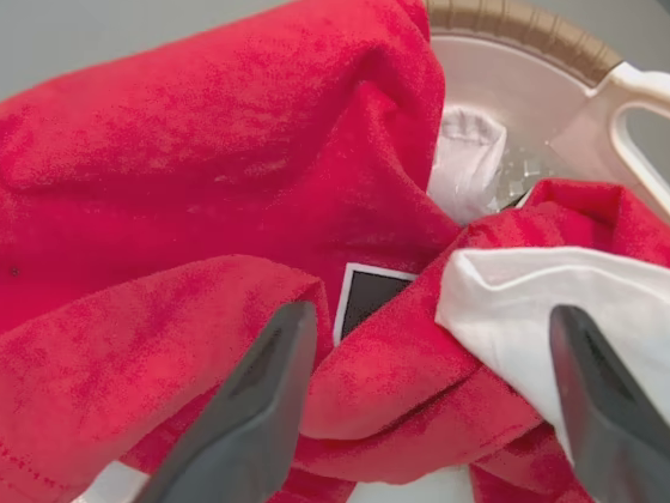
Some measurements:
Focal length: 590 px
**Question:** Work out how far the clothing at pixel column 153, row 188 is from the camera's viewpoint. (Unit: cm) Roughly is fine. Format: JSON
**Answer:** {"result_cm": 15}

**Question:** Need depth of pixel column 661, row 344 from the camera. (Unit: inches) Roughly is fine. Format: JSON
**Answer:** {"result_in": 5}

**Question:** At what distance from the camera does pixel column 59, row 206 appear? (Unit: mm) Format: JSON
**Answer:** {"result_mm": 141}

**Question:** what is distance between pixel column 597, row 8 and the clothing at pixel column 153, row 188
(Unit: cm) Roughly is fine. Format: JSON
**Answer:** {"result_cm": 34}

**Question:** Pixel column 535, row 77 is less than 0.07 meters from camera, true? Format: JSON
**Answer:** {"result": false}

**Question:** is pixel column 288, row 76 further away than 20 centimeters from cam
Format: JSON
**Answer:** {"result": false}

